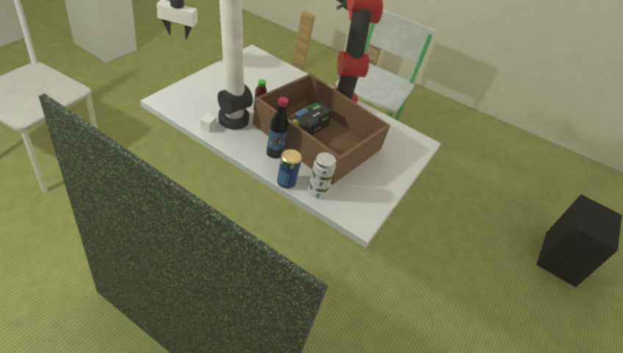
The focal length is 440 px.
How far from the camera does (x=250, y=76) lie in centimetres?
187.6

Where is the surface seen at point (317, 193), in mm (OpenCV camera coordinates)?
(18, 56, 1424)

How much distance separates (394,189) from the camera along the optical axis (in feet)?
5.072

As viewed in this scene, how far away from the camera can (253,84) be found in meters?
1.837

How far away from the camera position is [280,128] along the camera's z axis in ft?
4.751

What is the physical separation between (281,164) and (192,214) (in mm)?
353

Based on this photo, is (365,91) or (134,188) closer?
(134,188)

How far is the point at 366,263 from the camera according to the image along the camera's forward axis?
8.022 feet

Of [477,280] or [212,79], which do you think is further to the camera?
[477,280]

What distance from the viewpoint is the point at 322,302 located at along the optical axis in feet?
7.298

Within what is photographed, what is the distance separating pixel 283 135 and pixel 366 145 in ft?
0.964

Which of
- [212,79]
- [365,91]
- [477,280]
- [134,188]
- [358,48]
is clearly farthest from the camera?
[365,91]

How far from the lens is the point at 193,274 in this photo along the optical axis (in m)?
1.343

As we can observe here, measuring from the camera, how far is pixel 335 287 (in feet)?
7.552

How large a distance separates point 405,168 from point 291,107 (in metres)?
0.515

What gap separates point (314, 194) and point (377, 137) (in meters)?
0.333

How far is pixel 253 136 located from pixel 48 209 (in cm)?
140.7

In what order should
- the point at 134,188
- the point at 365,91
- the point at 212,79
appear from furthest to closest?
the point at 365,91
the point at 212,79
the point at 134,188

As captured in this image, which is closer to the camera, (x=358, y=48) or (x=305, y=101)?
(x=358, y=48)

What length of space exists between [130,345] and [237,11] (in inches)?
57.70

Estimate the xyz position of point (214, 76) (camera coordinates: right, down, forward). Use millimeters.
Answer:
(-402, -418, 1830)

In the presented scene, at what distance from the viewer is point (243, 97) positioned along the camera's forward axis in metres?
1.553

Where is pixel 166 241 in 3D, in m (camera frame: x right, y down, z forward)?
(-0.438, 0.196, 1.326)
